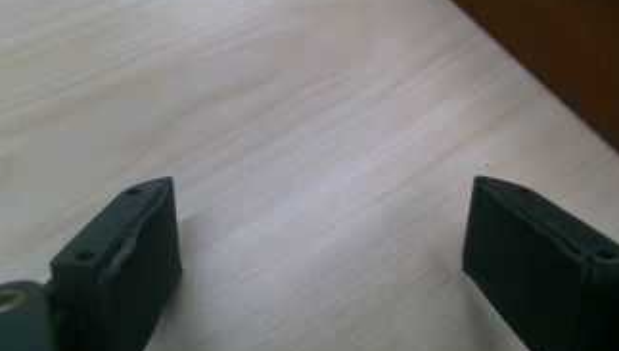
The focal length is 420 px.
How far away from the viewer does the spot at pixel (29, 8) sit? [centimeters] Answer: 13.7 centimeters
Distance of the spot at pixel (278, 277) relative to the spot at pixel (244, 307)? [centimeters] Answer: 1.2 centimeters
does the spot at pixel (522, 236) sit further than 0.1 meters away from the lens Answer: no
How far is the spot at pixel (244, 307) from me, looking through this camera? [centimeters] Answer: 10.2 centimeters
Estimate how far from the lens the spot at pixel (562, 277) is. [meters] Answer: 0.071 meters
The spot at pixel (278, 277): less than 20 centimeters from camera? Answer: yes
